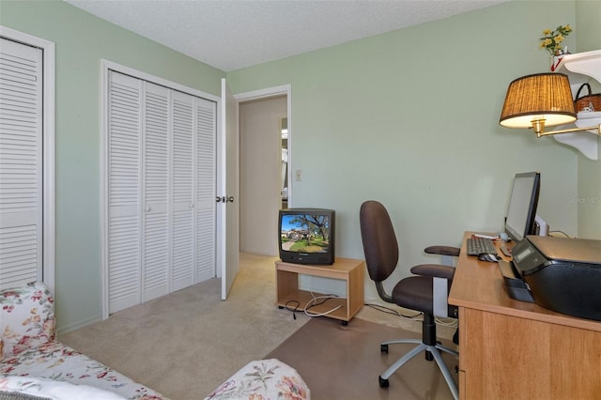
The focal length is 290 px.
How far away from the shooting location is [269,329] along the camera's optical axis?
2.25 meters

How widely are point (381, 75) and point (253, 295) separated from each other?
2418mm

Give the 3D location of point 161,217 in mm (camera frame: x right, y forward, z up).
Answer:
(-1358, 2885, -170)

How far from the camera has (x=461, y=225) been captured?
92.5 inches

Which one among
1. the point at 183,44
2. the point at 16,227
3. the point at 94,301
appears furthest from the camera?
the point at 183,44

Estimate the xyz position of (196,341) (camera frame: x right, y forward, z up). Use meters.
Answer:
(-0.73, 2.07, -1.00)

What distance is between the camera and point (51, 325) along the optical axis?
4.62ft

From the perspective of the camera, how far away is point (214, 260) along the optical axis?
348 centimetres

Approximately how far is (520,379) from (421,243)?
1713 millimetres

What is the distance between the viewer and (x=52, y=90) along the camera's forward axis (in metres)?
2.07

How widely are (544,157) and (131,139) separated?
10.7 ft

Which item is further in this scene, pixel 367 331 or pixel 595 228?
pixel 367 331

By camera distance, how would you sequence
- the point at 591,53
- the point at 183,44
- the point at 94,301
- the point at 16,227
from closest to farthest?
the point at 591,53 → the point at 16,227 → the point at 94,301 → the point at 183,44

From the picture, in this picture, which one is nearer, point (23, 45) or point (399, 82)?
point (23, 45)

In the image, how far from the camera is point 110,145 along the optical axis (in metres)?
2.44

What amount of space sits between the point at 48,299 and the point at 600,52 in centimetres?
284

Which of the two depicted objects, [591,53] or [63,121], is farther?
[63,121]

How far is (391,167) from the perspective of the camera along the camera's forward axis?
262 cm

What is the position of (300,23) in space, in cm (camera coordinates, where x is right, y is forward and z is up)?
(0, 245, 147)

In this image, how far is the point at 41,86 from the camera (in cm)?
204

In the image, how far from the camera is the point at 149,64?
271cm

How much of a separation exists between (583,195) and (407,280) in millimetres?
1233

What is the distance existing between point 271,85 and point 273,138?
1459mm
